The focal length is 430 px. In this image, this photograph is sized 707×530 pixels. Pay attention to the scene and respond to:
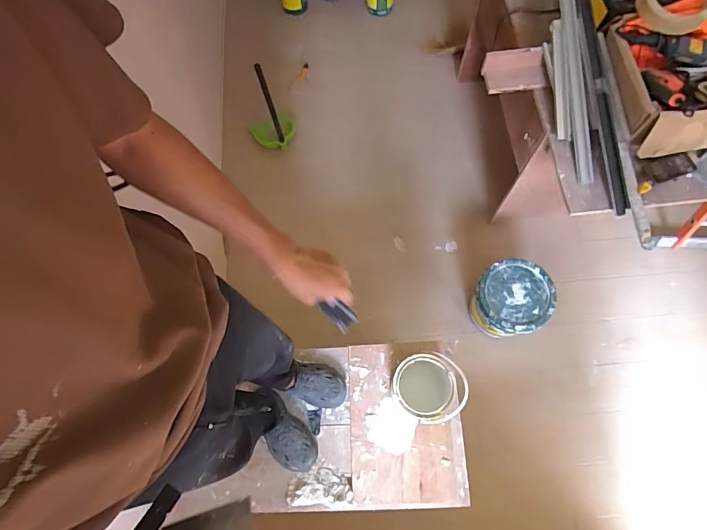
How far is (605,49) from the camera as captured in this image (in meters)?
1.297

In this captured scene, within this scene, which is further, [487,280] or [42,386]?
[487,280]

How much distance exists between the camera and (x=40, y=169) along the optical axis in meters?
0.242

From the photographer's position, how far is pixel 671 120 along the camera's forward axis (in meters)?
1.186

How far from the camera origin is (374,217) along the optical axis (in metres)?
1.967

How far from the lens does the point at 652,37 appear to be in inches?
47.93

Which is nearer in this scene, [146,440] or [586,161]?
[146,440]

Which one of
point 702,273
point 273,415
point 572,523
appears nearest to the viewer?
point 273,415

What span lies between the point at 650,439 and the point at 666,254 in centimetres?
81.0

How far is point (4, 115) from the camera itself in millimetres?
215

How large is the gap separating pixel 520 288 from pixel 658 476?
0.961 meters

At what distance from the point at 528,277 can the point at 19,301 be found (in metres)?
1.685

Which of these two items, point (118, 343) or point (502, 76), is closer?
point (118, 343)

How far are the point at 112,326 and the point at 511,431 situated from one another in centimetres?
181.5

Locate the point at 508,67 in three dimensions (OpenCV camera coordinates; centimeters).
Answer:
(52.3, -66.5, 143.8)

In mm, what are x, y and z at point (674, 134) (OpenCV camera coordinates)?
(922, -375, 1228)

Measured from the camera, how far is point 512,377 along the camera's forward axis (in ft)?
6.070

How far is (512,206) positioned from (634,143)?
622 mm

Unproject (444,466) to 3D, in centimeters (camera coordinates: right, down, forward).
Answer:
(25.5, 56.5, 120.0)

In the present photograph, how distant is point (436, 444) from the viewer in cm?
121.3

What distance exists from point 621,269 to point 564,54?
105.7cm

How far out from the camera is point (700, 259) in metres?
1.937

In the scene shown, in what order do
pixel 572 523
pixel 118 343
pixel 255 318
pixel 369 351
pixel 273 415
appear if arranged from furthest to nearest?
pixel 572 523
pixel 369 351
pixel 273 415
pixel 255 318
pixel 118 343
